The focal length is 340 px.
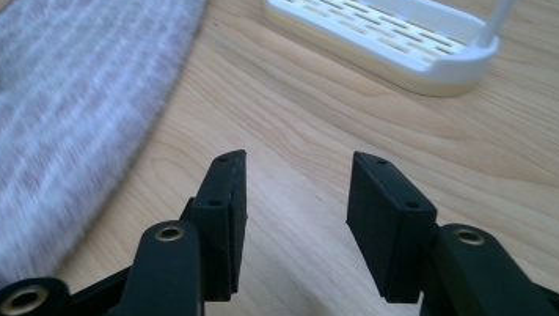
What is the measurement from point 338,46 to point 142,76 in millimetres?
126

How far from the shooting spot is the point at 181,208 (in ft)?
0.493

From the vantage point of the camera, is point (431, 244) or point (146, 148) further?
point (146, 148)

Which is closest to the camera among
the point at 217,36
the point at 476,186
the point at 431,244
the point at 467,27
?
the point at 431,244

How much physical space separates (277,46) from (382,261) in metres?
0.192

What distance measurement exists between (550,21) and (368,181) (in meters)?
0.294

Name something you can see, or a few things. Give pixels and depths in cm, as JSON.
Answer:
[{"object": "rack", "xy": [377, 33], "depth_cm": 23.0}, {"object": "towel", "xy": [40, 128], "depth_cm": 16.2}]

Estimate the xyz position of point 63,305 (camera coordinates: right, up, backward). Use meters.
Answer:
(-0.034, -0.023, -0.052)

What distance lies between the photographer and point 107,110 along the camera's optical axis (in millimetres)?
175

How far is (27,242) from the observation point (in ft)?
0.411

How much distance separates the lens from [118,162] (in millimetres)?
161

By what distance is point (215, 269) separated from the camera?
7.3 cm

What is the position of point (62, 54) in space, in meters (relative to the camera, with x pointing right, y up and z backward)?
(-0.133, 0.063, -0.206)

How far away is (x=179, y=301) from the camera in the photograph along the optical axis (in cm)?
5.1

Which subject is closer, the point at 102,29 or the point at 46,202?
the point at 46,202

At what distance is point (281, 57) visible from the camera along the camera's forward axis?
23.2cm

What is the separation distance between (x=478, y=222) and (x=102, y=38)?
0.239m

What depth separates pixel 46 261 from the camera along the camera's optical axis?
5.00 inches
